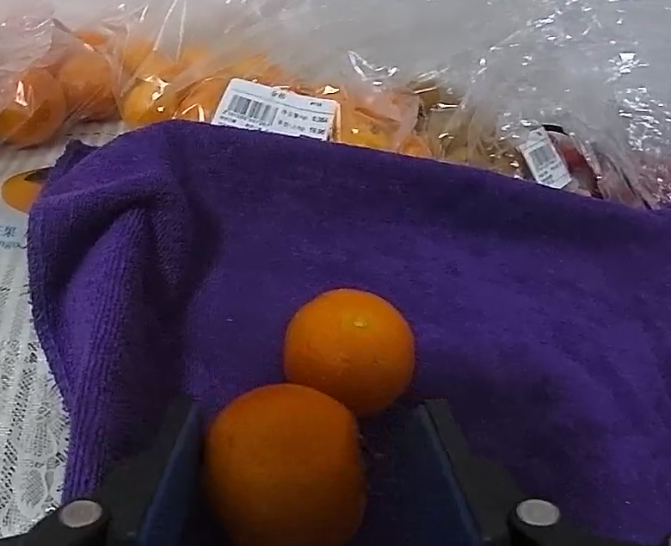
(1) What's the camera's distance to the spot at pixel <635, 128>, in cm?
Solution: 31.4cm.
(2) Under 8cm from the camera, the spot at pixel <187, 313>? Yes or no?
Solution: No.
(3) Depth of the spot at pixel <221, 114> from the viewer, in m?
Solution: 0.249m.
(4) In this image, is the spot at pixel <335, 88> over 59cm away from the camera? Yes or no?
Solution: No.
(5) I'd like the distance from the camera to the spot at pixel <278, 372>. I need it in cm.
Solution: 16.8cm.
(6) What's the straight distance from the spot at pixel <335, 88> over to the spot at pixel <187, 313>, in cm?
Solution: 15.2cm.
